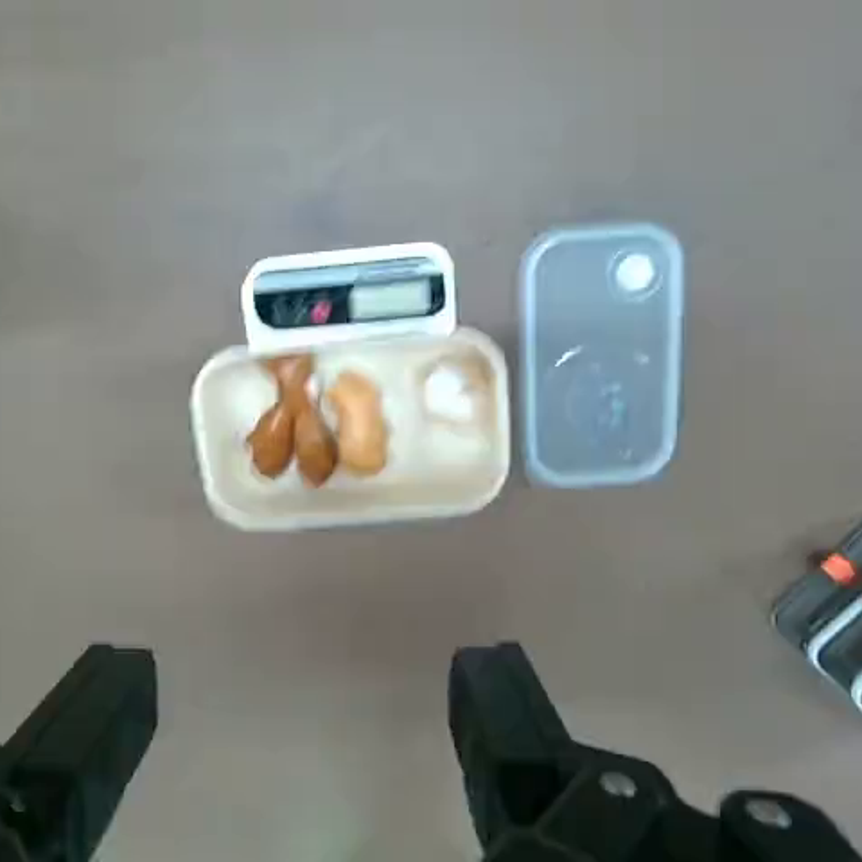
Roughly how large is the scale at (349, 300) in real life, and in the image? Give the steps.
Physical span ≈ 15.2 cm
Opposite edges: (241, 307), (453, 283)
Span in the image = √((453 - 241)² + (307 - 283)²) = 213 px
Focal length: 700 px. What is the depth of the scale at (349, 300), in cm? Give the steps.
Distance = focal length × physical span / span in the image = 700 × 15.2 / 213 = 50.0 cm
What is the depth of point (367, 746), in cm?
61.8
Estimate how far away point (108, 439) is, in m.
0.547
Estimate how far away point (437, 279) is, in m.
0.489
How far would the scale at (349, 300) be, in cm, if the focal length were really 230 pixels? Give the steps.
Distance = focal length × physical span / span in the image = 230 × 15.2 / 213 = 16.4 cm
